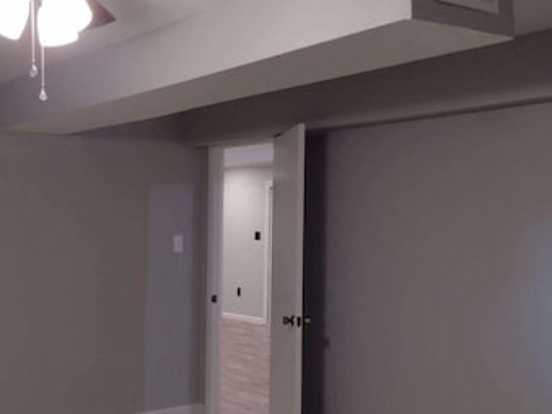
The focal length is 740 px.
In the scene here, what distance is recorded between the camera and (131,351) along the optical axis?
5.00 metres

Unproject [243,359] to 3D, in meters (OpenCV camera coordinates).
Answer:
(-0.32, 1.49, 7.21)

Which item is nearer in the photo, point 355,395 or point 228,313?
point 355,395

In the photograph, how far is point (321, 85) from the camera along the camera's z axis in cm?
425

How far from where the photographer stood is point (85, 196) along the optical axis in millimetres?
4792

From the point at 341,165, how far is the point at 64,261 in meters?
1.88

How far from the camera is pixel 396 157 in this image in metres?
4.05

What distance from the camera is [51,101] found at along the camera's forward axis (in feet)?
12.5

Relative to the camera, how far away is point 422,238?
3.91 m

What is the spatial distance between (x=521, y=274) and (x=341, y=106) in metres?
1.32

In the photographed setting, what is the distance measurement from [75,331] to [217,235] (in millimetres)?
1250

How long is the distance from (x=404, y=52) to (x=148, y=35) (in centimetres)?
117

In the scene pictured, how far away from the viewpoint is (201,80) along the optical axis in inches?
115

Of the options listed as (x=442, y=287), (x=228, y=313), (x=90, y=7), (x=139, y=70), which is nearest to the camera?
(x=90, y=7)

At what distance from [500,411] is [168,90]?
6.92 ft

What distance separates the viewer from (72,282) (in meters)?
4.72

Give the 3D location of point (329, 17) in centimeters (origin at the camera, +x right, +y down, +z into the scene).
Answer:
(16, -58, 232)

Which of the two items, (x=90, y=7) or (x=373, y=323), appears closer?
(x=90, y=7)

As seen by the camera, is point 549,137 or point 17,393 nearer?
point 549,137

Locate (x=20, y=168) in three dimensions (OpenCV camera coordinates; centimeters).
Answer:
(-160, -24, 450)

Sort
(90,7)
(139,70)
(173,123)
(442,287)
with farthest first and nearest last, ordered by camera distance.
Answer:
(173,123) > (442,287) > (139,70) > (90,7)

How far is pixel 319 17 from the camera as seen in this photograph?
7.71 feet

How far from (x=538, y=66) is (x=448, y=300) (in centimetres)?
119
